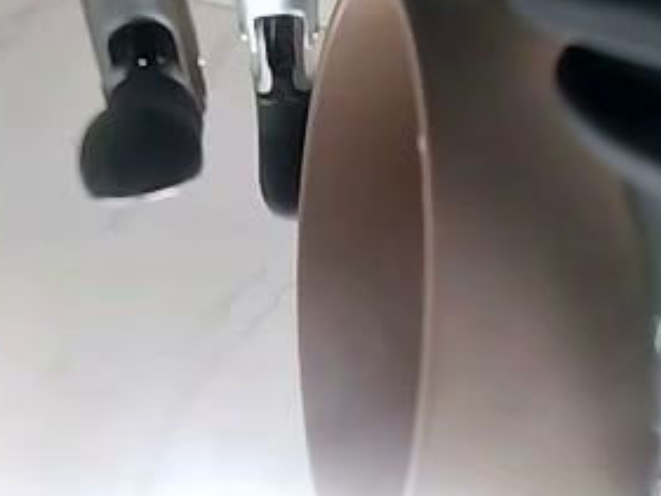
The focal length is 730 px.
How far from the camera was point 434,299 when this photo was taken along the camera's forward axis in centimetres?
8.7

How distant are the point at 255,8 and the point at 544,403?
0.102 meters

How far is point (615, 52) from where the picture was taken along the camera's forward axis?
61 millimetres

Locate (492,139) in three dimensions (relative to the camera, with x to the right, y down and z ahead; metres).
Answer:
(0.020, -0.013, 0.087)

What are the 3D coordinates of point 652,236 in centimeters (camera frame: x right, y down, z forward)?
(3.4, -0.1, 7.4)

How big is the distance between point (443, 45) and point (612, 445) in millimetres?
56

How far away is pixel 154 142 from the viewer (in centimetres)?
12.0

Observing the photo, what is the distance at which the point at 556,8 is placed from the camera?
0.063 m

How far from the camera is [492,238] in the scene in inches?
3.37

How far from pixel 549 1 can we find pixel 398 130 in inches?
3.32

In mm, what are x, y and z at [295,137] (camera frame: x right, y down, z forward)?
(-8, -25, 165)

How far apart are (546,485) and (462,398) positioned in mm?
17

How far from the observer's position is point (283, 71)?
15.9 centimetres

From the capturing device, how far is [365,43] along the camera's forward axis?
0.135 m

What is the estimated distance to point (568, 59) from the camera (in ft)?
0.229

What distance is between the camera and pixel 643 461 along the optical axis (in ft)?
0.297

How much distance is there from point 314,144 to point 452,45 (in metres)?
0.063

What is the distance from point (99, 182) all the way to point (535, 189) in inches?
2.86
